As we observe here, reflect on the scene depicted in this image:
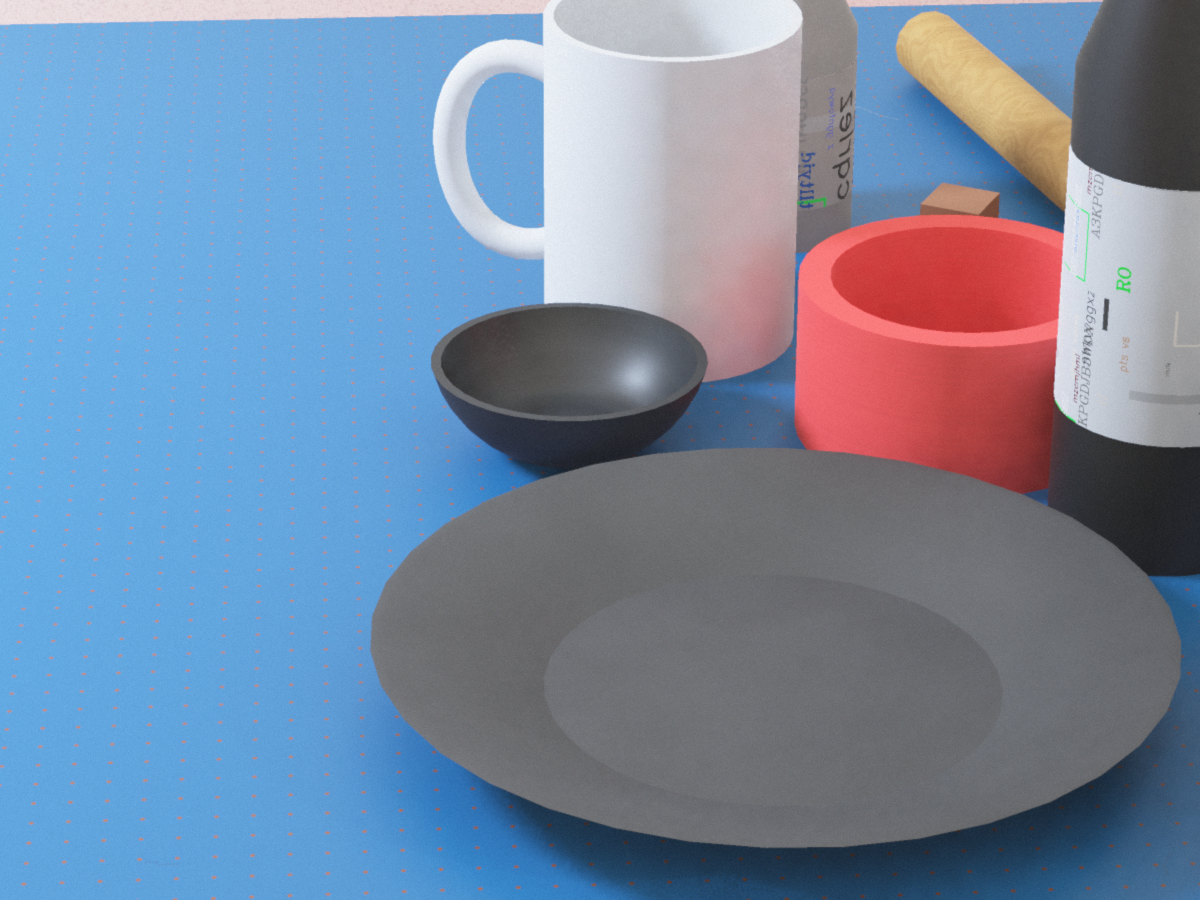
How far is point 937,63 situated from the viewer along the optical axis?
1344 mm

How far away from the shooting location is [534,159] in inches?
51.71

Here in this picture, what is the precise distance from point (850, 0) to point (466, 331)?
499mm

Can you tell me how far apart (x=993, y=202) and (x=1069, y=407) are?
203 millimetres

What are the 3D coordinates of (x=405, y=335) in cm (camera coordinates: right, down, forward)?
(-6.1, -3.6, 118.4)

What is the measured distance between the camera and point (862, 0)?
5.180ft

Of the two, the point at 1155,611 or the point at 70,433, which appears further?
the point at 70,433

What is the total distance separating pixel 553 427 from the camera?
42.21 inches

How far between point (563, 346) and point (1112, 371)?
19.0 centimetres

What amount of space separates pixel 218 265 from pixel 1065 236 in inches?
12.65

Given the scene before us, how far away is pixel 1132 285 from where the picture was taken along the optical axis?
1009 mm

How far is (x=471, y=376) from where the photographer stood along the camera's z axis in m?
1.12

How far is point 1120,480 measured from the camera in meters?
1.03

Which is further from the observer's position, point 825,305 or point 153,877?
point 825,305

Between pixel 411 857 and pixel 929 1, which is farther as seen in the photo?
pixel 929 1

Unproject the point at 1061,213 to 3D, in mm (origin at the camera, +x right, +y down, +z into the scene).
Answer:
(155, -79, 1272)

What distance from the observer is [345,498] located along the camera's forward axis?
108.5cm
